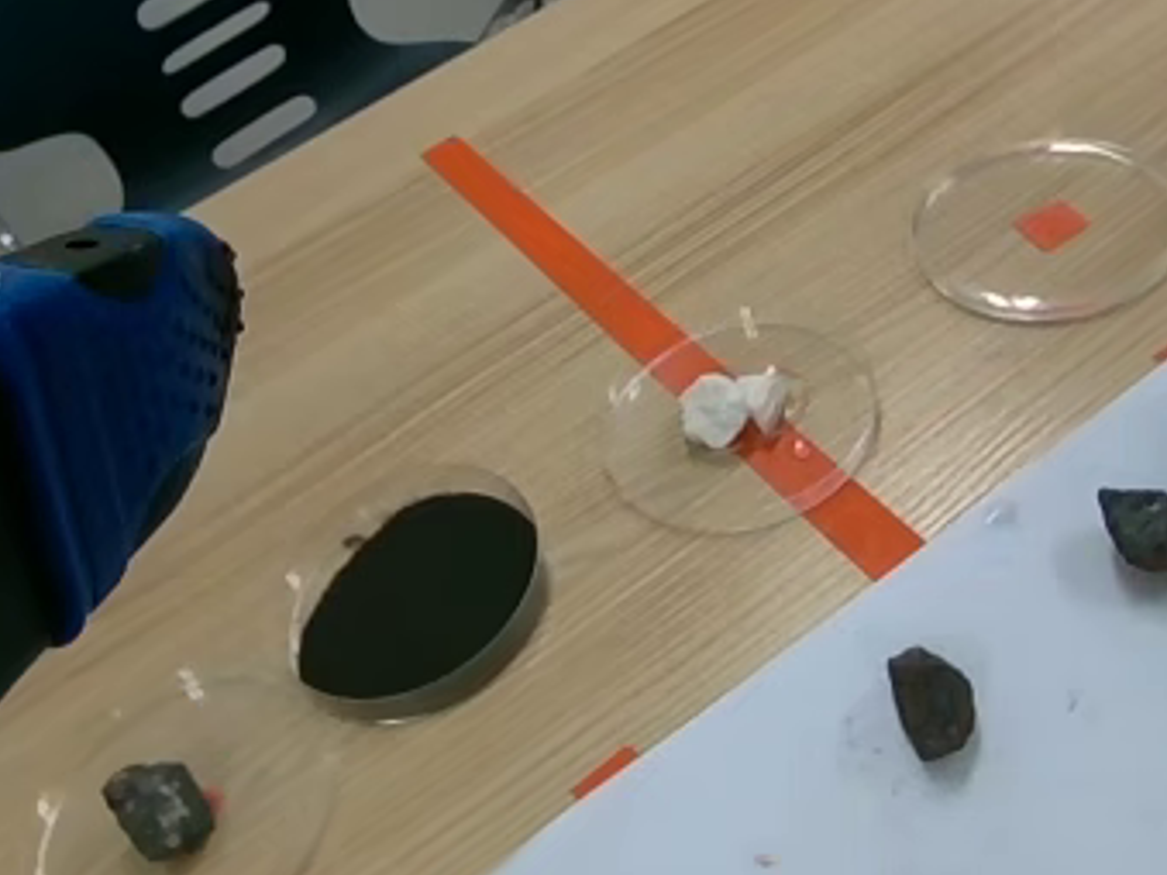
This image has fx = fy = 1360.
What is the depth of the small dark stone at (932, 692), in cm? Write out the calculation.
Physical size ≈ 2.6 cm
Opposite edges: (918, 650), (952, 751)
Apparent size = √((952 - 918)² + (751 - 650)²) = 107 px
Depth = focal length · physical size / apparent size = 1360 · 2.6 / 107 = 33.0 cm
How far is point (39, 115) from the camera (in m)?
1.100
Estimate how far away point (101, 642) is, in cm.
45.3
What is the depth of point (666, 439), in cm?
45.2
